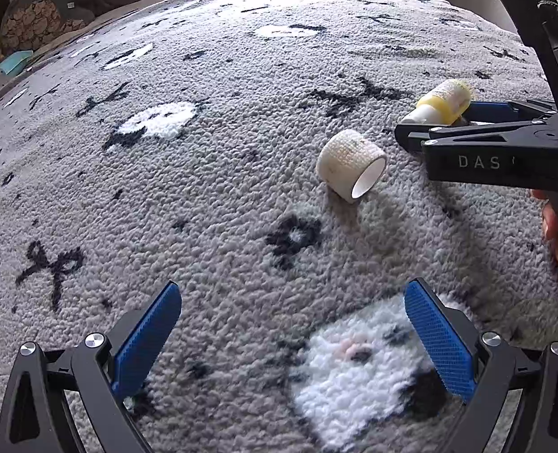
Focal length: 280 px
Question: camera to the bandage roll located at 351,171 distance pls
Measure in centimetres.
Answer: 13 centimetres or so.

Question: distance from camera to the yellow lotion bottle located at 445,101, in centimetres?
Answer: It's about 16 centimetres away.

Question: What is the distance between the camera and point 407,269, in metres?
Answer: The camera is 0.12 metres from point 407,269.

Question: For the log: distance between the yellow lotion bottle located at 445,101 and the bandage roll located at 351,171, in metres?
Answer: Close to 0.11 metres.

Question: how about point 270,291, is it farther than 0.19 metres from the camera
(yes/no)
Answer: no

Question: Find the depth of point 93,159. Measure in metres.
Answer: Its depth is about 0.20 metres.

